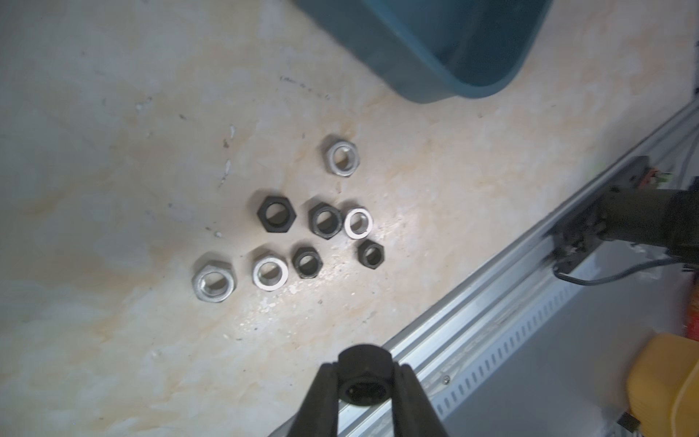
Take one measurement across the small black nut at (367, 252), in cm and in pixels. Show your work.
Physical size ≈ 2.4 cm
Opposite edges: (358, 248), (383, 260)
Size in the image = √((383 − 358)² + (260 − 248)²) = 28 px
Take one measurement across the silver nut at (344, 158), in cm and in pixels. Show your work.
Physical size ≈ 2.5 cm
Opposite edges: (325, 158), (359, 158)
Size in the image = 359 − 325 = 34 px
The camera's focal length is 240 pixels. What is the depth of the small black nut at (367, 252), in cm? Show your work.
Distance = focal length × physical size / size in the image = 240 × 2.4 / 28 = 20.6 cm
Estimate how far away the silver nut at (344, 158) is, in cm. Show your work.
Distance = focal length × physical size / size in the image = 240 × 2.5 / 34 = 17.6 cm
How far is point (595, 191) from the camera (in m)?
0.315
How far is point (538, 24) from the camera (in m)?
0.153
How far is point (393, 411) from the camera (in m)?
0.087
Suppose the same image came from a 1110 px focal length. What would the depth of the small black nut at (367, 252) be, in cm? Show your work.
Distance = focal length × physical size / size in the image = 1110 × 2.4 / 28 = 95.1 cm
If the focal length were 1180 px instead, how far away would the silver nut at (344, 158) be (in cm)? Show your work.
Distance = focal length × physical size / size in the image = 1180 × 2.5 / 34 = 86.8 cm
